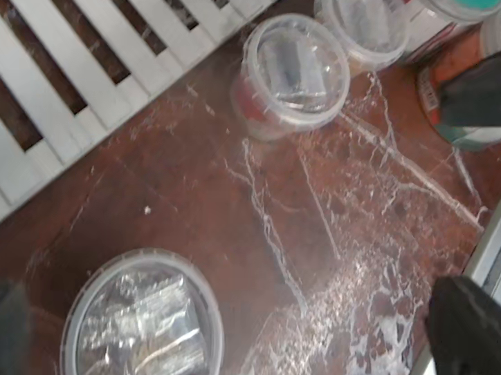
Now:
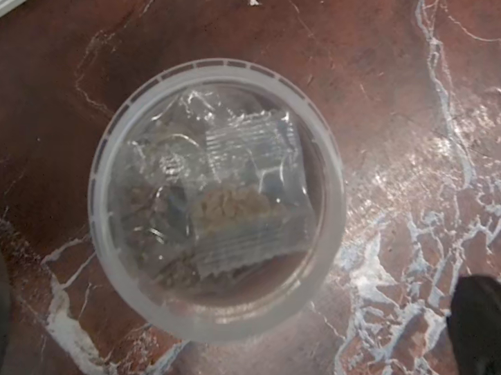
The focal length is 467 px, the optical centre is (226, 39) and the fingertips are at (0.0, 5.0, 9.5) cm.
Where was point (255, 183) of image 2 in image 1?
[167, 329]
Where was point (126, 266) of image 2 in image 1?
out of view
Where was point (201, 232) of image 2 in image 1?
[135, 372]
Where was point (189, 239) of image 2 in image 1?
out of view
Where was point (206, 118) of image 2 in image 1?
[133, 291]
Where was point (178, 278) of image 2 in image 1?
out of view
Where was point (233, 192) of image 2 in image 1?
[154, 340]
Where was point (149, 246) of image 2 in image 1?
out of view
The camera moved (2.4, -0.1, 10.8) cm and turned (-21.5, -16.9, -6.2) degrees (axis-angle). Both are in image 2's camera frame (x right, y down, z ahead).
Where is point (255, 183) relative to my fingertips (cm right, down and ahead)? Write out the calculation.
Same point in image 1: (167, 329)
Lens distortion: small, but non-square pixels can throw off triangulation
Depth by eye ≈ 12.8 cm
Right of the camera ≈ 0.8 cm
Down from the camera ≈ 3.7 cm
From the fingertips = (right, down, depth) - fingertips = (0.8, 3.7, 12.8) - (0.0, 5.0, 9.5) = (0.8, -1.3, 3.3) cm
If I closed now, would that point be between the fingertips? no
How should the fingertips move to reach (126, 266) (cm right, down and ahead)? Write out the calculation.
Same point in image 1: out of view, so can't triangulate
Depth by eye ≈ 12.0 cm
Right of the camera ≈ -2.6 cm
Down from the camera ≈ 5.5 cm
From the fingertips = (right, down, depth) - fingertips = (-2.6, 5.5, 12.0) - (0.0, 5.0, 9.5) = (-2.6, 0.5, 2.5) cm
If I closed now, would that point be between the fingertips? no
